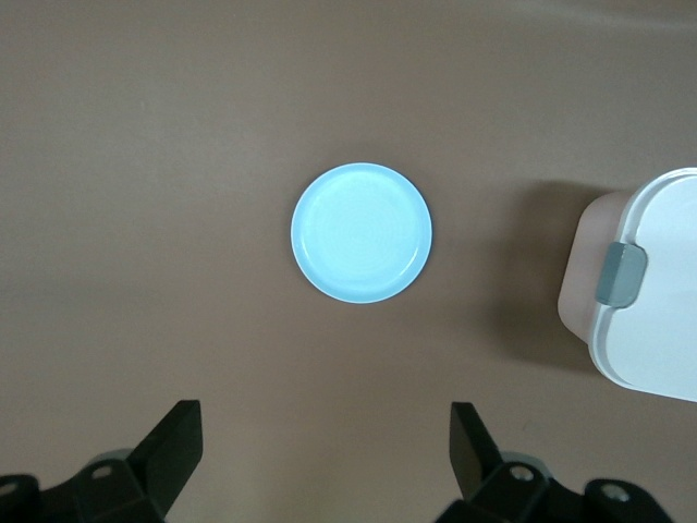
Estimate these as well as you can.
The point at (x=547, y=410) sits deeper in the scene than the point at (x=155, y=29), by 8.3 centimeters.
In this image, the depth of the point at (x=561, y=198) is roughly 56.9 centimeters.
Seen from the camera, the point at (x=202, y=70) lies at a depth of 54.4 centimeters.
